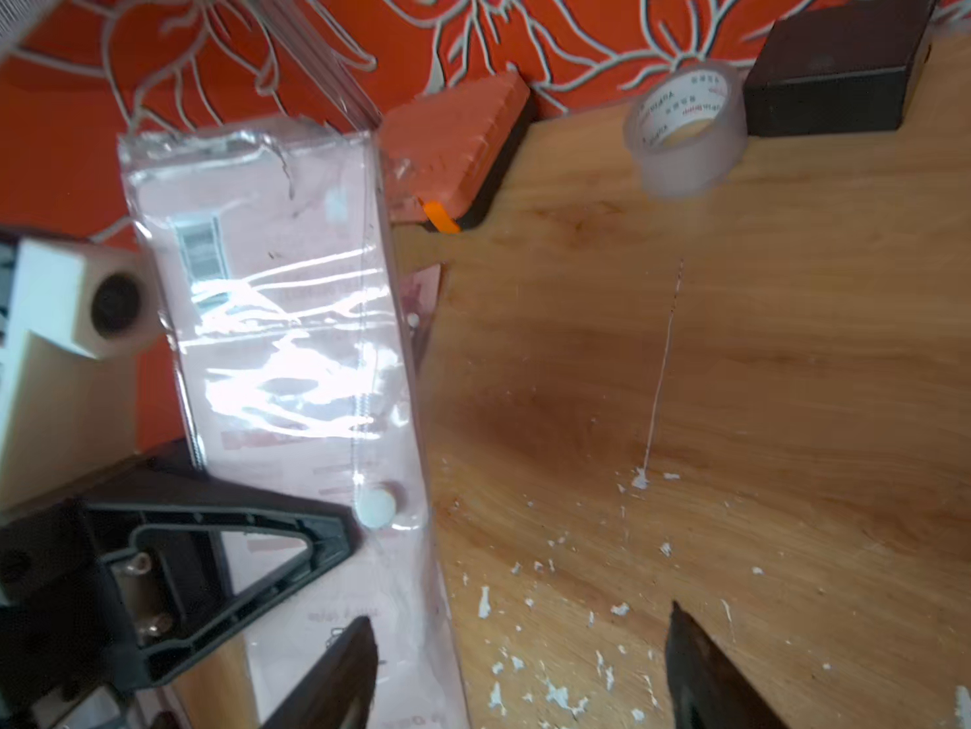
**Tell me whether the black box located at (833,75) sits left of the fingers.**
No.

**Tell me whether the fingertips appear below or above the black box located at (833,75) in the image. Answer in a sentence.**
In the image, the fingertips are below the black box located at (833,75).

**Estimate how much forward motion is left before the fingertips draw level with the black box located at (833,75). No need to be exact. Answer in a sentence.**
For the fingertips to be even with the black box located at (833,75), the arm must advance 30 centimeters.

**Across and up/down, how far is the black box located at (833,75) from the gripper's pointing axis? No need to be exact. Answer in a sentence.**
The in-plane displacement from the gripper axis to the black box located at (833,75) amounts to 21 centimeters right and 13 centimeters up.

